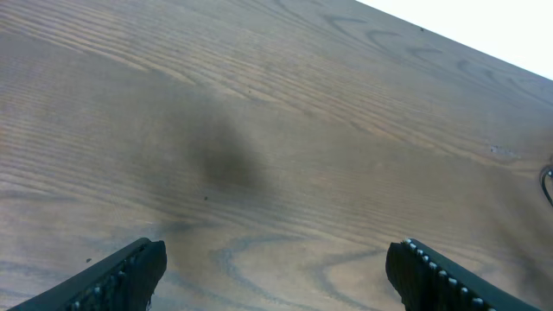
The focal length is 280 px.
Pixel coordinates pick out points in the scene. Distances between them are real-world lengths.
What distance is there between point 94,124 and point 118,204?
9.9 cm

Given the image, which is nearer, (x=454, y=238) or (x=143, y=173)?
(x=143, y=173)

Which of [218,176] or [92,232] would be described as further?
[218,176]

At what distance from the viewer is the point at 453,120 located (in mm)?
535

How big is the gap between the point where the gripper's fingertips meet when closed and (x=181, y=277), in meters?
0.23

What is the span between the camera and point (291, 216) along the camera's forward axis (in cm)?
34.6

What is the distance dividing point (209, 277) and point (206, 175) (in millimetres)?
112

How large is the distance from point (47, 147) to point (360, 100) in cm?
43.1

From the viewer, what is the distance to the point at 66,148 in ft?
0.97

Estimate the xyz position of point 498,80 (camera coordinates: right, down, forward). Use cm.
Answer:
(52.1, -17.9, 65.9)

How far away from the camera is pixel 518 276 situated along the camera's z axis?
424mm

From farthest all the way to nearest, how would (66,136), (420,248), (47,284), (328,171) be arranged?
(328,171) > (66,136) > (47,284) > (420,248)

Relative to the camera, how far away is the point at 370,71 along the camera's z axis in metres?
0.52

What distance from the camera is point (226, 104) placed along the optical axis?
38.3 centimetres

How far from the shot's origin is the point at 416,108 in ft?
1.68

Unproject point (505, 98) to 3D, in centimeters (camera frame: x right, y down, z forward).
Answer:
(51.6, -13.0, 63.3)

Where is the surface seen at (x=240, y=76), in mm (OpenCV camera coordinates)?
(-56, -117, 413)

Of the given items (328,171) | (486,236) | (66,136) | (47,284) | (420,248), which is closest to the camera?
(420,248)

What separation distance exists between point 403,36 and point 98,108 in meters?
0.59

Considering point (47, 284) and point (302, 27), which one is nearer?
point (47, 284)

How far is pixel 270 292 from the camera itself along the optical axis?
30.1 centimetres

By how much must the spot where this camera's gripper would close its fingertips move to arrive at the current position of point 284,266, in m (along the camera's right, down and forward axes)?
(0.008, 0.092, 0.223)

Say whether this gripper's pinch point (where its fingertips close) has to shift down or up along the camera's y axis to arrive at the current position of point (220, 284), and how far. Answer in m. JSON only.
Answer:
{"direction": "down", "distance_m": 0.099}

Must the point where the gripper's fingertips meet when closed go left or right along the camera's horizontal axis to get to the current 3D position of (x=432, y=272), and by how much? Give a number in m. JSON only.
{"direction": "right", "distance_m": 0.043}

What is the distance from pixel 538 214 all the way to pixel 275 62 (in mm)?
539

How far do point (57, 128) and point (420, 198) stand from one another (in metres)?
0.48

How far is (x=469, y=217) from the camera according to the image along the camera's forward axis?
44.3cm
